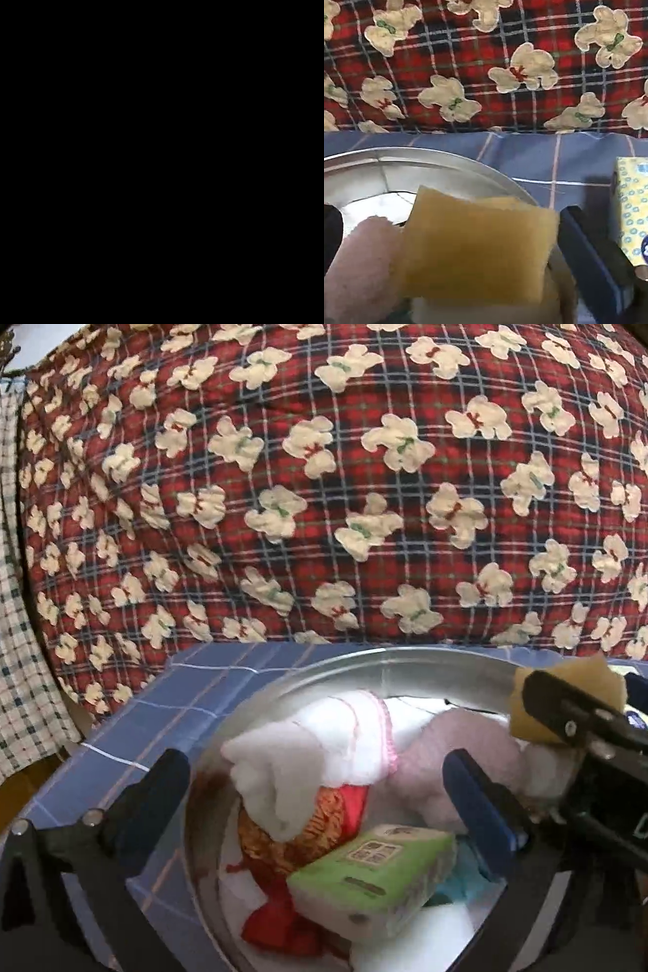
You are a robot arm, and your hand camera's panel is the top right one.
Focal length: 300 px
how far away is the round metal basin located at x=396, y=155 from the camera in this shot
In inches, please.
That's 9.8 in.
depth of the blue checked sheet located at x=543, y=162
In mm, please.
327 mm from the camera.
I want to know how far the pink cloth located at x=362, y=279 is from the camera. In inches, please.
About 5.3 in from the camera.
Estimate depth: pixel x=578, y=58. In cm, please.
Close to 30.4 cm.
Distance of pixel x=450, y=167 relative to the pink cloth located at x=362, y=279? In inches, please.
4.7 in
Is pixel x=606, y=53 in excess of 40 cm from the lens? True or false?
False
